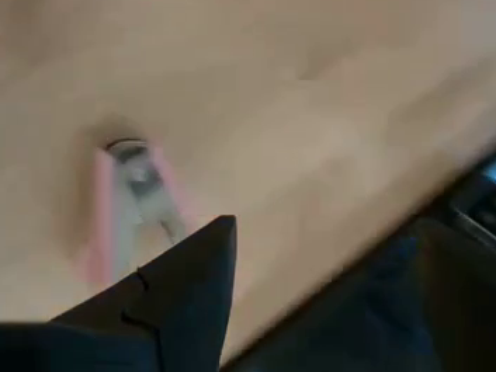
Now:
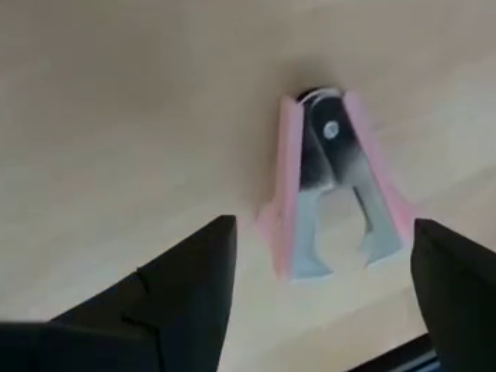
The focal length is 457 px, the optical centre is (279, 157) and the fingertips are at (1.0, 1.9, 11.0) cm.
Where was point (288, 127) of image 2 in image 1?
[100, 171]
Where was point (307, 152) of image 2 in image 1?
[118, 192]
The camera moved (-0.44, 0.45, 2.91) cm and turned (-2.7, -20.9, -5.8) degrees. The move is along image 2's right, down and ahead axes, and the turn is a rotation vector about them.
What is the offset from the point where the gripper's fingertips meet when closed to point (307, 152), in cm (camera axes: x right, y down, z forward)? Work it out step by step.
Same point in image 1: (118, 192)
Lens distortion: small
With the camera's turn undone = (118, 192) rotated by (2.7, 20.9, 5.8) degrees = (289, 162)
Disparity in x = 289 − 307 = -18 px
Pixels from centre = 289 − 279 = 10 px
Depth = (focal length × move right − pixels from centre × move ahead) ÷ disparity = (457 × (-0.44) − 10 × 2.91) ÷ (-18) = (-201.08 − 29.1) ÷ (-18) = -230.18 ÷ (-18) = 12.8 cm
Right of the camera = (x − centre x) × depth ÷ focal length = (307 − 279) × 12.8 ÷ 457 = 0.8 cm
Down from the camera = (y − centre y) × depth ÷ focal length = (152 − 157) × 12.8 ÷ 457 = -0.1 cm
From the fingertips = (right, down, depth) − fingertips = (0.8, -0.1, 12.8) − (1.0, 1.9, 11.0) = (-0.2, -2.0, 1.8) cm
Is that point where the fingertips would close? no
